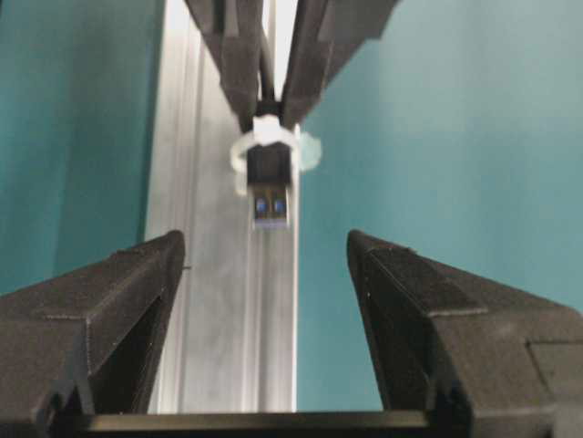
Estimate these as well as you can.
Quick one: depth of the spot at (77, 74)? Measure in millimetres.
270mm
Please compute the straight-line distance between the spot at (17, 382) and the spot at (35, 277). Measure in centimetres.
18.4cm
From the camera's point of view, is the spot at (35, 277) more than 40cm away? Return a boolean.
false
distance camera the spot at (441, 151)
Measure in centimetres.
26.4cm
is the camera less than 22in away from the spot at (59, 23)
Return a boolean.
true
